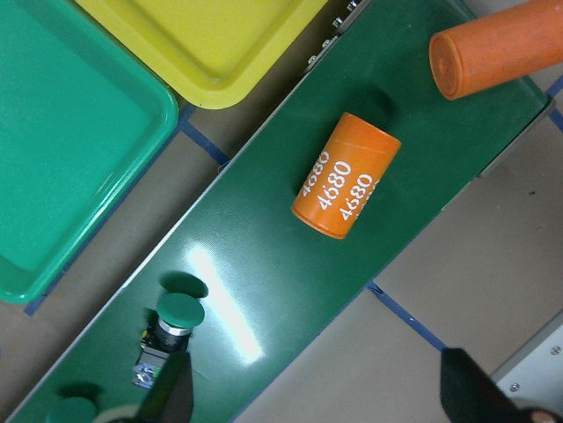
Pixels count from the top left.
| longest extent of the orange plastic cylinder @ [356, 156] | 8.1 cm |
